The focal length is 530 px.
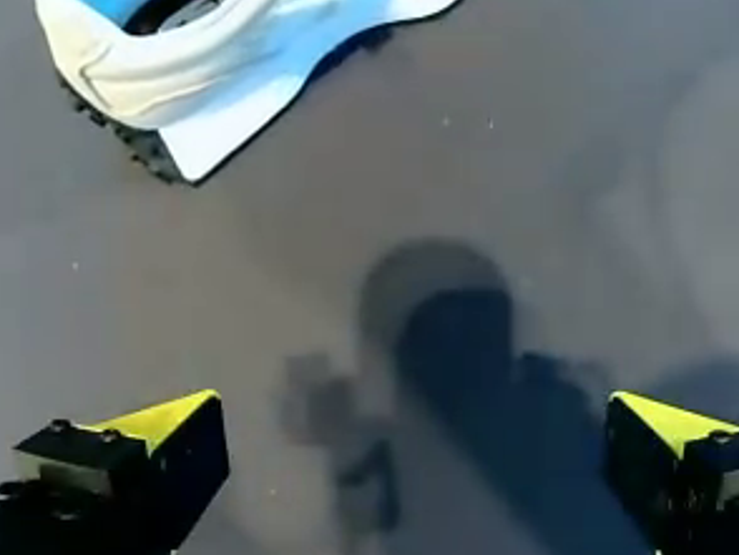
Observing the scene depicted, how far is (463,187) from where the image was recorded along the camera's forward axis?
0.790 ft

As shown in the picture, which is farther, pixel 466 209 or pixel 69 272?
pixel 69 272

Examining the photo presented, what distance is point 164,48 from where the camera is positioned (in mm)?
185

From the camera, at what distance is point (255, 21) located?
19.3 centimetres

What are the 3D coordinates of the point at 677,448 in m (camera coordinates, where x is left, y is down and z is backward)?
(-0.049, 0.030, -0.074)

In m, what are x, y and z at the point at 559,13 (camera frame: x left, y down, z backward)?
(-0.100, -0.139, -0.244)

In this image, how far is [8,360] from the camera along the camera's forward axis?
26.9cm

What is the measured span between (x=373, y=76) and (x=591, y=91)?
0.112 meters

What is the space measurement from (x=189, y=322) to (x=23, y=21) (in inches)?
11.05

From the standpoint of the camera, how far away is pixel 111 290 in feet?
0.862

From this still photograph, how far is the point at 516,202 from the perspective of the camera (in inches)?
9.29

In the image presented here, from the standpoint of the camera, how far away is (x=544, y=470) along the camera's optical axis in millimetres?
219

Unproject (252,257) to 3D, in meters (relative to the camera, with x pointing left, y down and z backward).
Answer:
(0.056, -0.009, -0.252)

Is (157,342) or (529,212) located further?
(157,342)

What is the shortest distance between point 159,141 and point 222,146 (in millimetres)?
37

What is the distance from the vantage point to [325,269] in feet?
0.806

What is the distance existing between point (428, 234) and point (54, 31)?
18.7cm

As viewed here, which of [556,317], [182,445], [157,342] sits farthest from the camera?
[157,342]

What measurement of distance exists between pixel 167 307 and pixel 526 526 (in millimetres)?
200

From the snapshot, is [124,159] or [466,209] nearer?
[466,209]

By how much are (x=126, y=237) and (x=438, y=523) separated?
0.211 metres

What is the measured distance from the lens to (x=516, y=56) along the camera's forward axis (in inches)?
9.64

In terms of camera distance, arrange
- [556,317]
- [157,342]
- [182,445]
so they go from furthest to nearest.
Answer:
1. [157,342]
2. [556,317]
3. [182,445]
